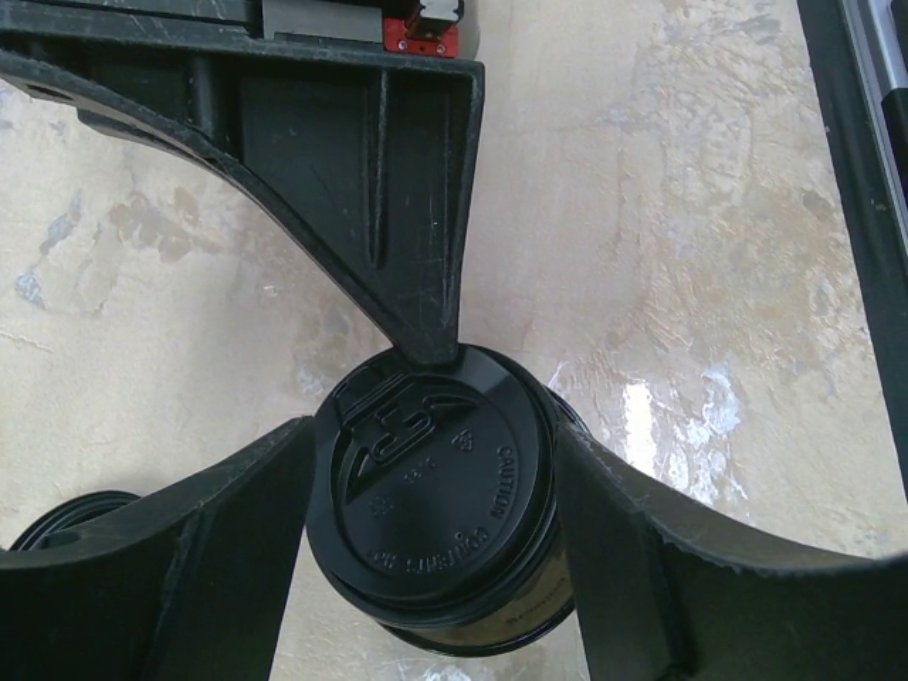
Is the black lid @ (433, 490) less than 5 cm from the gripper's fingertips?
yes
